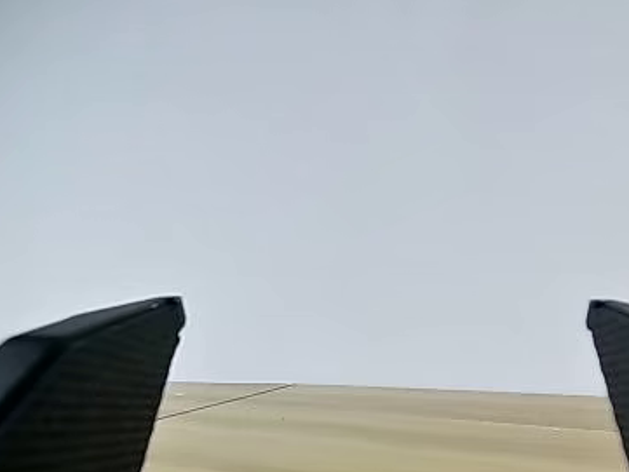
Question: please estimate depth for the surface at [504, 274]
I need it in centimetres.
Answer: 61.6

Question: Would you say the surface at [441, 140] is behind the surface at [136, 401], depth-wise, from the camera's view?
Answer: Yes

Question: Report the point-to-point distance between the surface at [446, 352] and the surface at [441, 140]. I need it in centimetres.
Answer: 27.2

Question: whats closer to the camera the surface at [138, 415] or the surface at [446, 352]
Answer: surface at [138, 415]

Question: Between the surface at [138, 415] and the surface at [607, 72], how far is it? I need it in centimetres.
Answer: 61.8

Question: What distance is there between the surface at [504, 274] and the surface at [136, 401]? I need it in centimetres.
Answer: 59.1

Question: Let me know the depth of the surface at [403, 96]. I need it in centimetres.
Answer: 68.9

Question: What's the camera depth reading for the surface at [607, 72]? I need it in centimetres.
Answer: 55.1

